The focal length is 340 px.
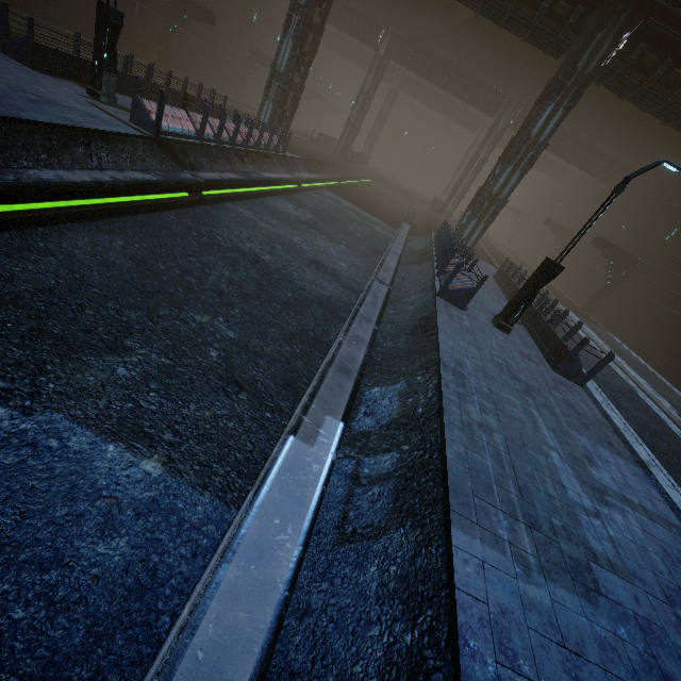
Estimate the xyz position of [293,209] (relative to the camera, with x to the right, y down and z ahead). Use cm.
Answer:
(-218, -604, 1565)

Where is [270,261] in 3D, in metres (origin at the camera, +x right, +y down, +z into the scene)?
(-2.02, -2.30, 9.87)

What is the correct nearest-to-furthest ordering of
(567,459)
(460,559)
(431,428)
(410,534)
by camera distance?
(460,559) < (410,534) < (431,428) < (567,459)

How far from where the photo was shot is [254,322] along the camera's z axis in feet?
23.1

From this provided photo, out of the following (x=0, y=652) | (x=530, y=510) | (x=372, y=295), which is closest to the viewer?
(x=0, y=652)

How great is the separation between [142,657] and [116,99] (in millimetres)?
14650

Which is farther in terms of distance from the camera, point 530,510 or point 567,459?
point 567,459

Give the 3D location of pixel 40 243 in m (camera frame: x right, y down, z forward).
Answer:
(-5.27, -1.71, 5.99)

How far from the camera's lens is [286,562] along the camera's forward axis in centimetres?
301

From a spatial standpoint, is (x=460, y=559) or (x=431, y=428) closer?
(x=460, y=559)

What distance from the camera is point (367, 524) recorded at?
418 centimetres

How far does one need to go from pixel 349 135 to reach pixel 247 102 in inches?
548

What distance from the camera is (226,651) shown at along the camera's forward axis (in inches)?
93.7

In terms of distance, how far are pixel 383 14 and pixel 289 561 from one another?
41711mm

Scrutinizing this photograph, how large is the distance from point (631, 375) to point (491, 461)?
48.1 ft

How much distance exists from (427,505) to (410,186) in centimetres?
6230

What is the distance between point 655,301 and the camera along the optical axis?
21.8m

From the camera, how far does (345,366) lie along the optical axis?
5910mm

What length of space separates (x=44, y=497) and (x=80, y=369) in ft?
5.67

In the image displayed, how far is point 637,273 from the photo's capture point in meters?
24.7

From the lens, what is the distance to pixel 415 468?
15.7 ft

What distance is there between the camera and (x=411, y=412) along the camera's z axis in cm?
601

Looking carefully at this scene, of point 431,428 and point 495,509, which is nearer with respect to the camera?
point 495,509
